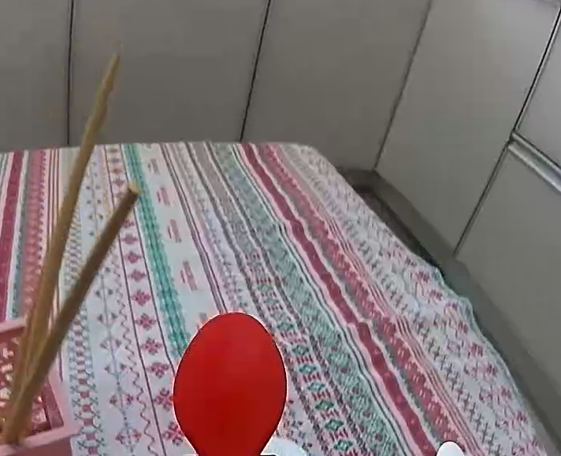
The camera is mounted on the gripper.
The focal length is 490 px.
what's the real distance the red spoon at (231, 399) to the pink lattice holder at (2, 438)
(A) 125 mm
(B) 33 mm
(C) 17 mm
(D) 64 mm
(A)

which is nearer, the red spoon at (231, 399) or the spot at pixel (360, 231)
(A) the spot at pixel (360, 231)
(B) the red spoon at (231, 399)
(B)

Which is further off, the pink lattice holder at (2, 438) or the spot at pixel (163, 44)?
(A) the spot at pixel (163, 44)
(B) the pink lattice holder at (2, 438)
(A)

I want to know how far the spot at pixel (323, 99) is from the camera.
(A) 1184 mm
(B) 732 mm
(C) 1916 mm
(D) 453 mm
(A)

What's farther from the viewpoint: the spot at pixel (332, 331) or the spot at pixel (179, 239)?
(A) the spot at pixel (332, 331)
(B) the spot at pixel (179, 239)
(B)

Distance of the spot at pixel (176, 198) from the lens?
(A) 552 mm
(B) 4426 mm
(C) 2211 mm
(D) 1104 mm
(A)

